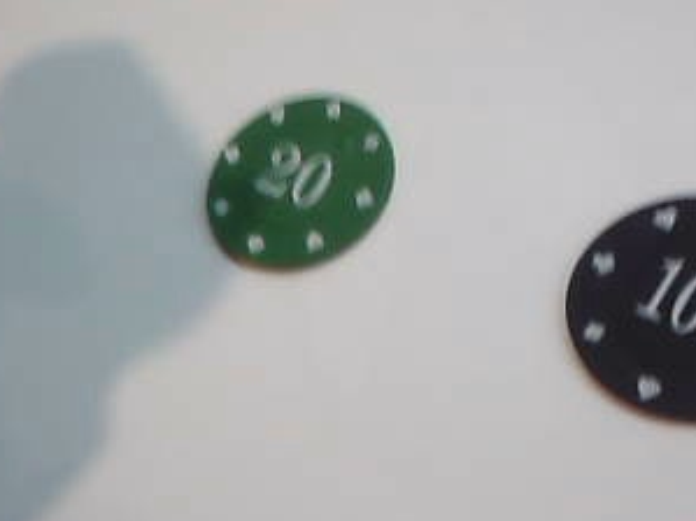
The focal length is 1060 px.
* **the green chip at (301, 180) camera distance:** 8 in
* **pixel (254, 440) depth value:** 7 in
* **camera range to pixel (201, 473):** 7 in
